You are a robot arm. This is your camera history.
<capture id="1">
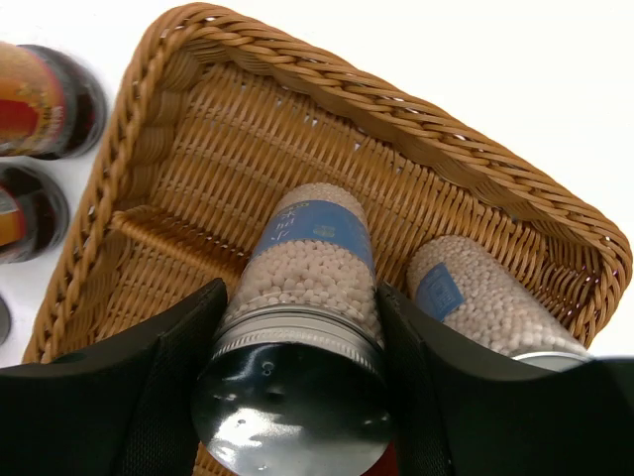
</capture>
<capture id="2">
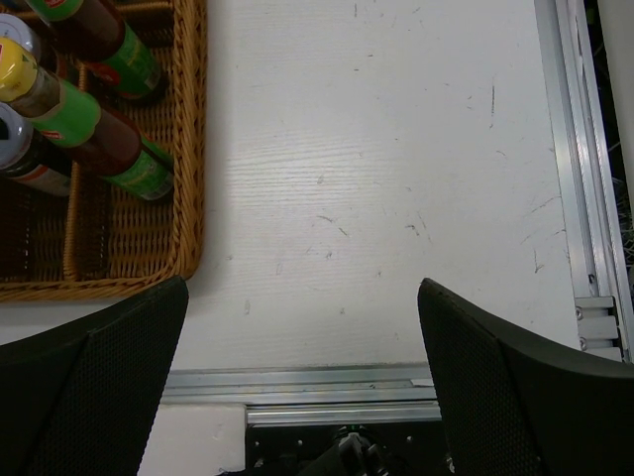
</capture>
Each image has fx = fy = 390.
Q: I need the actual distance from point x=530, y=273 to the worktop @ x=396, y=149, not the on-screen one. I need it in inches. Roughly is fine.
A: 7
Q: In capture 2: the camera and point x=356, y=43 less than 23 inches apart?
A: Yes.
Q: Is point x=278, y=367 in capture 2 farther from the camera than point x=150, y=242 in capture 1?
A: Yes.
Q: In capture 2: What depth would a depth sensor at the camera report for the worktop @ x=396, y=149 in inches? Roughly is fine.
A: 15
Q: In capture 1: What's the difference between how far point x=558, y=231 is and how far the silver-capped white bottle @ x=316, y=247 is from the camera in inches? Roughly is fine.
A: 4
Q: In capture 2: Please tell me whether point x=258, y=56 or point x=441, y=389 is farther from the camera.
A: point x=258, y=56
